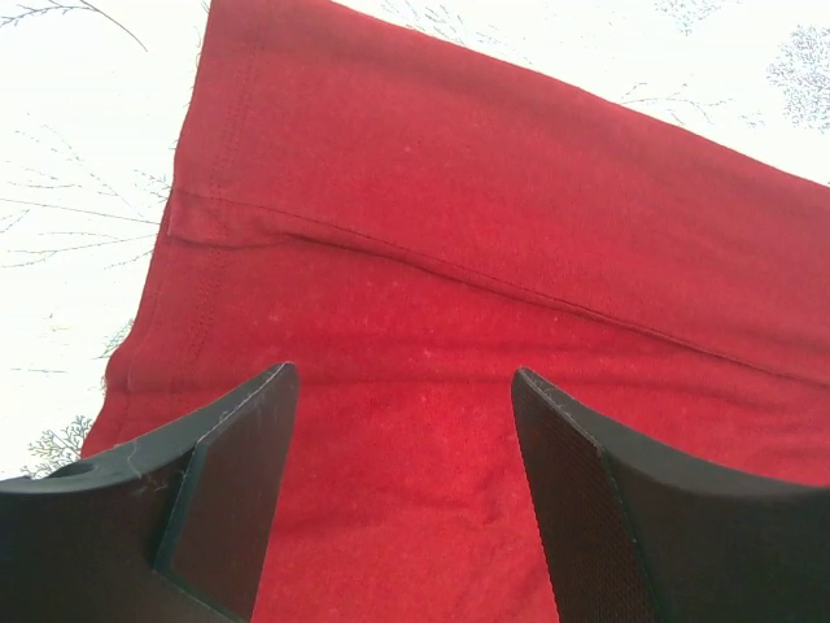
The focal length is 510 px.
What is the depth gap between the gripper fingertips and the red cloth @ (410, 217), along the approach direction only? 10.6 cm
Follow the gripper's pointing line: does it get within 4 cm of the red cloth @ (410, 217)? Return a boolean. true
